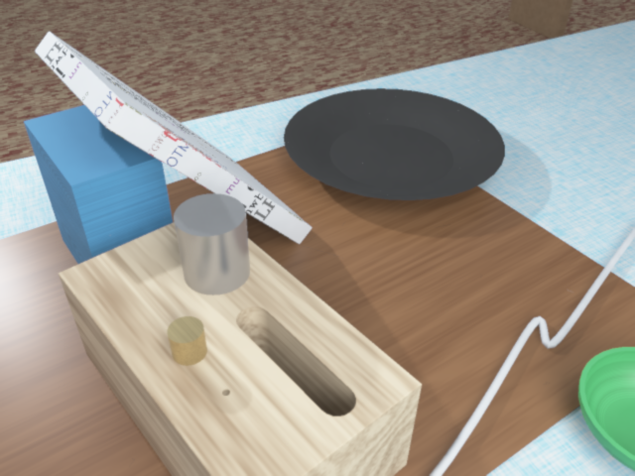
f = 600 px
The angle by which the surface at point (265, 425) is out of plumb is 90 deg.
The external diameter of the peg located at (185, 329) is 1.9 centimeters.
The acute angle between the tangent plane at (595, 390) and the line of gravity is 42 deg.
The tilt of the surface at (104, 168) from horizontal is 0 deg.
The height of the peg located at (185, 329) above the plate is 1.8 centimeters.
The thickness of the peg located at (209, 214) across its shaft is 4.1 centimeters.
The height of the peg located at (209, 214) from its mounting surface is 4.5 centimeters.
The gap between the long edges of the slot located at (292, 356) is 2.0 centimeters.
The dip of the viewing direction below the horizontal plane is 39 deg.
